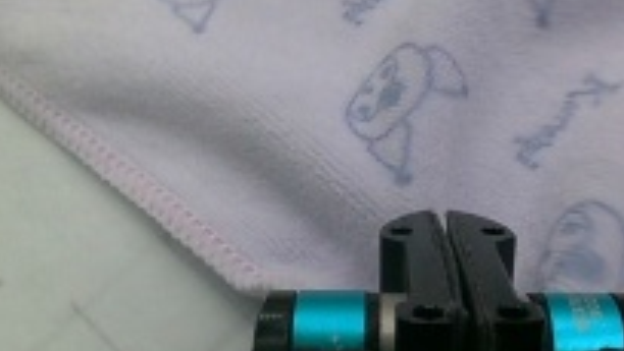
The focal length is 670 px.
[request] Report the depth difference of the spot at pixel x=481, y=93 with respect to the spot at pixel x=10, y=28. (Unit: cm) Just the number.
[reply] -2.0
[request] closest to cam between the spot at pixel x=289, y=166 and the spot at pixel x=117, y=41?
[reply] spot at pixel x=289, y=166
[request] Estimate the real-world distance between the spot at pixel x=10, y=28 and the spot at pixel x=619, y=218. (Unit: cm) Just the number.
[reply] 12.4
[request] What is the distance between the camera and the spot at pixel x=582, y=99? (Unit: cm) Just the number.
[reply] 12.3
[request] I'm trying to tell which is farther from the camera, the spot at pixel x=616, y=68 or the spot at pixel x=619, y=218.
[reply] spot at pixel x=616, y=68
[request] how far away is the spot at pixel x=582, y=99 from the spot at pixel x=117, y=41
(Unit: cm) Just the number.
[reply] 9.1
